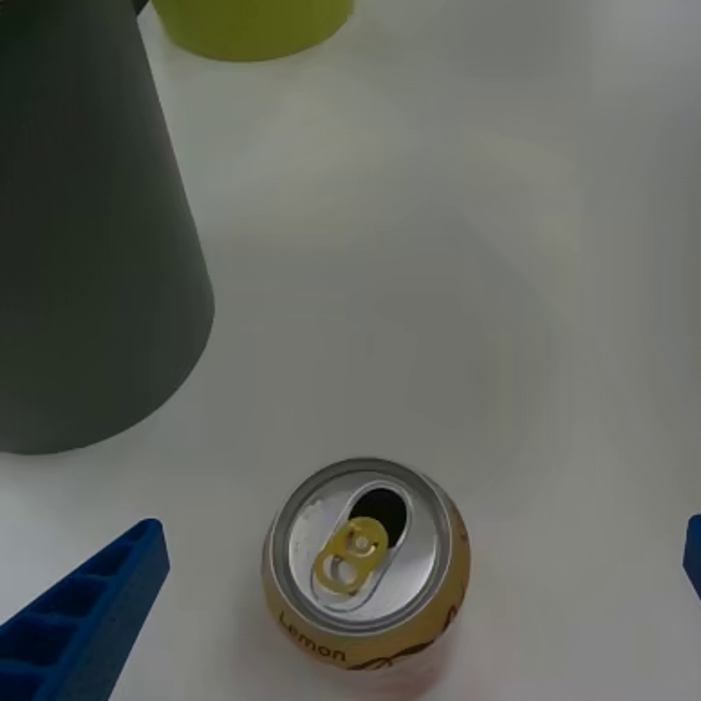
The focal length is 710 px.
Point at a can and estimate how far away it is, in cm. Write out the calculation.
Location: (374, 575)
Edge pixels: (335, 668), (396, 464)
Span in pixels = √((396 - 335)² + (668 - 464)²) = 213 px
Physical span ≈ 6.2 cm
Distance = focal length · physical span / span in pixels = 710 · 6.2 / 213 = 20.7 cm
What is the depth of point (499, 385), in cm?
38.4
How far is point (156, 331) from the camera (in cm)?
34.0
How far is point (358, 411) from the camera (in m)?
0.376
